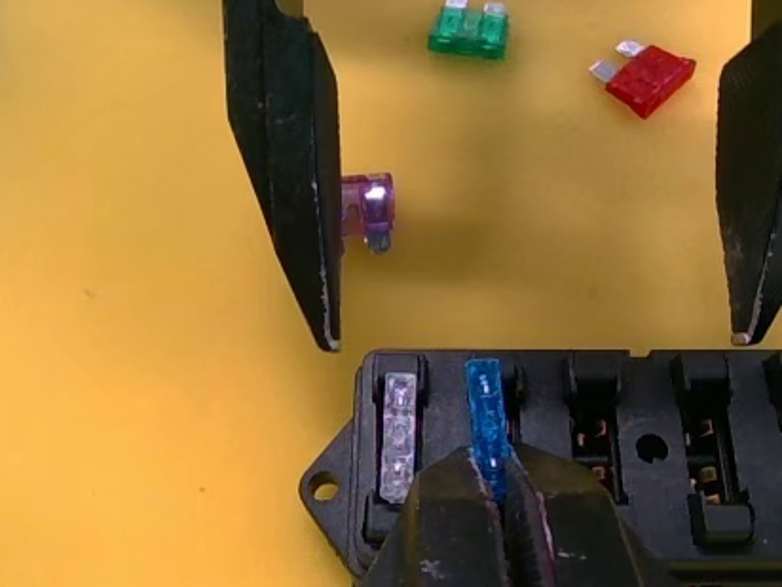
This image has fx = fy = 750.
From the camera's view, can you rule out the purple fuse at (x=367, y=206) being to the right of the red fuse at (x=650, y=80)?
Answer:
yes
Which side of the red fuse at (x=650, y=80), right or left as the camera sees it, would you poke so that it slides closer to the green fuse at (x=471, y=31)?
Answer:
right
Scanning this photo from bottom to top, which of the purple fuse at (x=367, y=206) or the green fuse at (x=471, y=31) do you reach last?
Answer:
the green fuse
